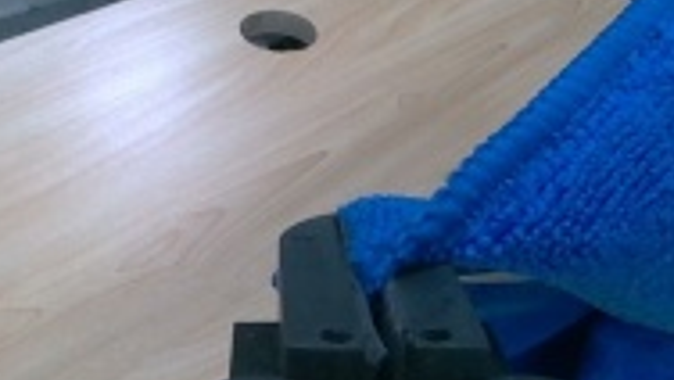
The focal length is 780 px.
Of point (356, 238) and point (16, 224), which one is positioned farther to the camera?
point (16, 224)

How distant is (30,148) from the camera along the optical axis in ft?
1.259

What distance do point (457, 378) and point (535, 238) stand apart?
0.107 feet

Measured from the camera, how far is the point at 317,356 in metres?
0.076

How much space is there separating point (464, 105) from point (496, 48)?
0.244 ft

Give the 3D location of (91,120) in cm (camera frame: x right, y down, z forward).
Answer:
(-13.1, -3.7, 40.7)

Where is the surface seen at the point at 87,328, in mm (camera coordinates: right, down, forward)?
(-103, 57, 310)

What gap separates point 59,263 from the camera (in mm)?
332

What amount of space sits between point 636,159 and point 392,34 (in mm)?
418

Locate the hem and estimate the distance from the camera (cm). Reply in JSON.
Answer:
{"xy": [392, 238], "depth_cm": 10.0}

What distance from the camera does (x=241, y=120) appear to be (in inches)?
16.77

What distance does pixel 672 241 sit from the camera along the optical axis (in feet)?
0.397

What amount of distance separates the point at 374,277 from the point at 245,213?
0.922 ft

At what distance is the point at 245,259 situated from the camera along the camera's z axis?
35.1 centimetres

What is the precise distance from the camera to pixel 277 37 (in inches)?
19.51

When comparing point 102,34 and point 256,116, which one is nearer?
point 256,116

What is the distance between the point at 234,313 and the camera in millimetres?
327

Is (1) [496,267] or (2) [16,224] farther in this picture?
(2) [16,224]
